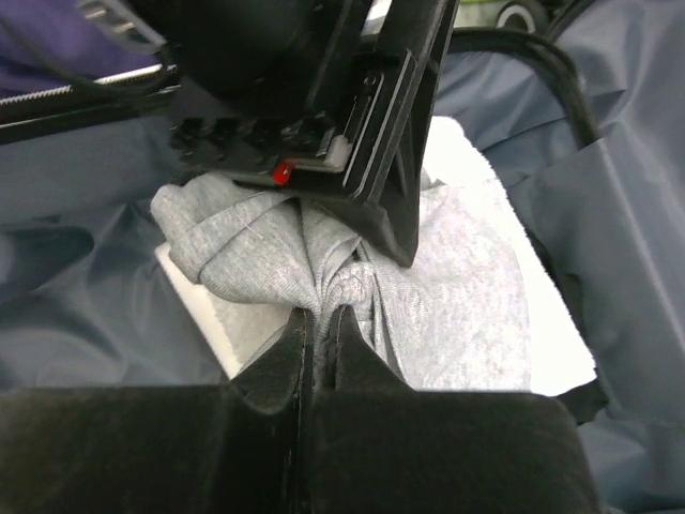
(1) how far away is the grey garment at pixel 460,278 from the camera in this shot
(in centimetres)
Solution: 19.7 cm.
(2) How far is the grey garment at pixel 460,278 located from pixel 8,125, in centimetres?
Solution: 21.0 cm.
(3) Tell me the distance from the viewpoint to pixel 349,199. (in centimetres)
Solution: 12.0 cm.
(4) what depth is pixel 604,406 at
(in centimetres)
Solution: 30.2 cm.
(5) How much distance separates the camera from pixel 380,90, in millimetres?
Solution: 124 mm.
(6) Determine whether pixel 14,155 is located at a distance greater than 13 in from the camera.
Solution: No.
